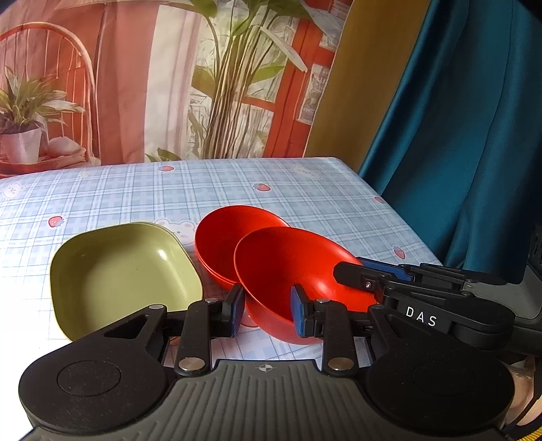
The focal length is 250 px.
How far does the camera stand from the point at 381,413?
4.0 centimetres

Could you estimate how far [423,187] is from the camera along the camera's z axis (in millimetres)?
487

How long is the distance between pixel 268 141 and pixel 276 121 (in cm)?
5.2

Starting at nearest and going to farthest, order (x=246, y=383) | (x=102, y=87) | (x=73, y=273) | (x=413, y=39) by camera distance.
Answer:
(x=246, y=383) → (x=73, y=273) → (x=102, y=87) → (x=413, y=39)

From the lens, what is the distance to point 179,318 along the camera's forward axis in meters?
0.087

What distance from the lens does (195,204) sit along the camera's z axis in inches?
14.28

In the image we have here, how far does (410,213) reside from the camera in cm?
51.3

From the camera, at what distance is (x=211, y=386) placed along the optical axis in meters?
0.051

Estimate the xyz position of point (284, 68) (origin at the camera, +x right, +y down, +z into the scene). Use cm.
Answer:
(4.0, -32.2, 44.4)

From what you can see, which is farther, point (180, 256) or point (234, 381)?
point (180, 256)

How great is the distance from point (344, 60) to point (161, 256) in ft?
1.754

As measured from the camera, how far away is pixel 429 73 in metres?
0.463

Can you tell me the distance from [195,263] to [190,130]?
1.116ft

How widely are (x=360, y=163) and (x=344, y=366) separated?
75.1 centimetres

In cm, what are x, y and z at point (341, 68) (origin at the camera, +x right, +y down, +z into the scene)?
(17.3, -35.5, 46.9)

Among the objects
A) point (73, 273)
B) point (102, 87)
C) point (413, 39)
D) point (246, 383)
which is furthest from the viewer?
point (413, 39)

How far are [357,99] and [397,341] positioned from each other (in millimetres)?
625

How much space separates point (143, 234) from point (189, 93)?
0.327 meters

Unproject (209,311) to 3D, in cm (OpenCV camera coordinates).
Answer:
(-2.1, 3.2, 9.0)

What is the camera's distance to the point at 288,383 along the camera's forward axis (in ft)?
0.173

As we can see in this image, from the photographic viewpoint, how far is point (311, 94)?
0.500 metres

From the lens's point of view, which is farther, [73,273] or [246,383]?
[73,273]

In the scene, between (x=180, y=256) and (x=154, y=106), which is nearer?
(x=180, y=256)
